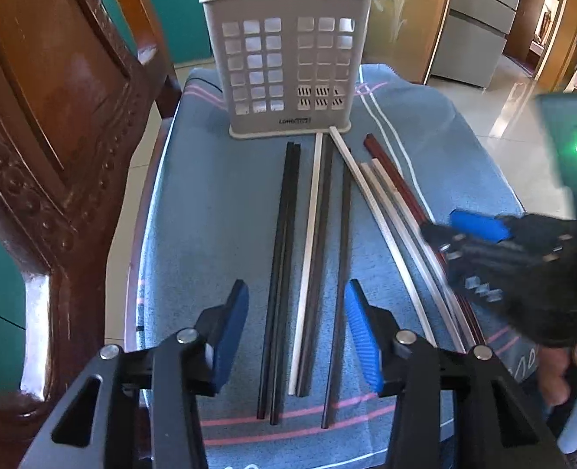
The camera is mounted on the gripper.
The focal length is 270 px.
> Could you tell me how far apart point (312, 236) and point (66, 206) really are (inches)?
6.7 in
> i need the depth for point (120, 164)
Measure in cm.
15.7 cm
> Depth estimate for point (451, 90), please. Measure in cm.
125.2 cm
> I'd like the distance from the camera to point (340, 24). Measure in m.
0.166 m
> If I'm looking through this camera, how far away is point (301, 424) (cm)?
13.6 cm
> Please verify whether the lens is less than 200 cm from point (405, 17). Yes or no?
yes
